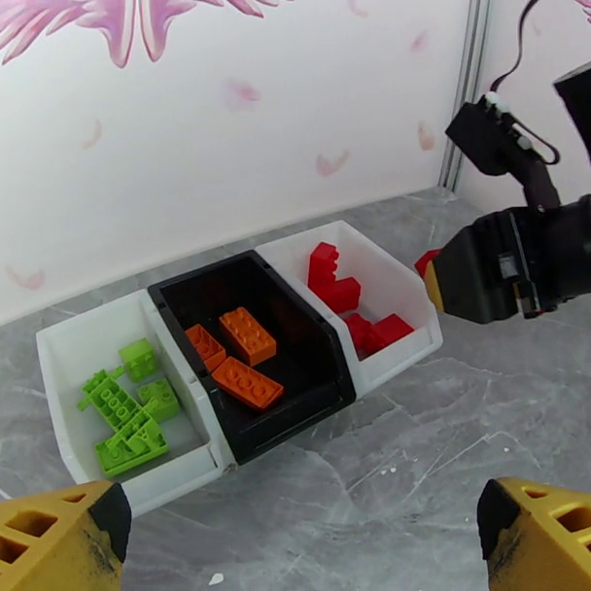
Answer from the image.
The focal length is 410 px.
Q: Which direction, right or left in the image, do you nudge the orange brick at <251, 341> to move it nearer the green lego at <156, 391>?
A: Left.
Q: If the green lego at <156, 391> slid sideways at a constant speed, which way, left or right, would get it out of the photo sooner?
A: Left.
